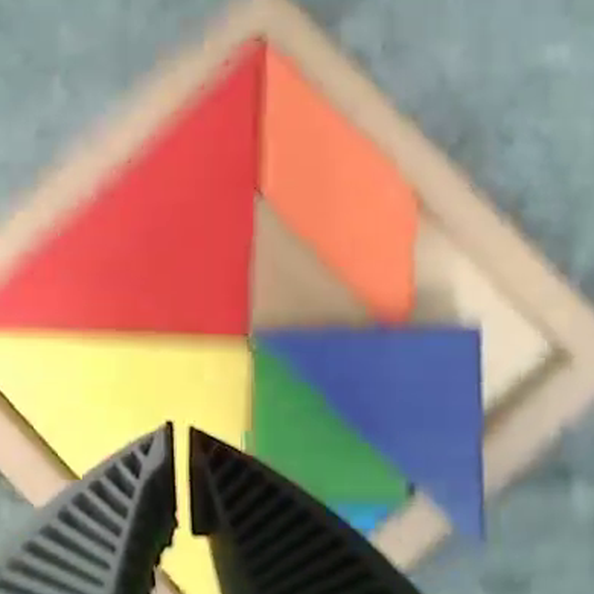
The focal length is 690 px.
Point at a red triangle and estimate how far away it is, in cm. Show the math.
Pixel: (150, 258)
Opposite edges: (110, 185), (248, 327)
Size in pixels = √((248 - 110)² + (327 - 185)²) = 198 px
Actual size ≈ 4.6 cm
Distance = focal length · actual size / size in pixels = 690 · 4.6 / 198 = 16.0 cm
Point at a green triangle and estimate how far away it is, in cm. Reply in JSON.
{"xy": [299, 434], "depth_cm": 15.6}
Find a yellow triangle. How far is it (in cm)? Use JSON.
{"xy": [92, 392], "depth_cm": 16.0}
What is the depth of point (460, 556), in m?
0.163
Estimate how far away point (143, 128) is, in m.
0.160
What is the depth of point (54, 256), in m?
0.161
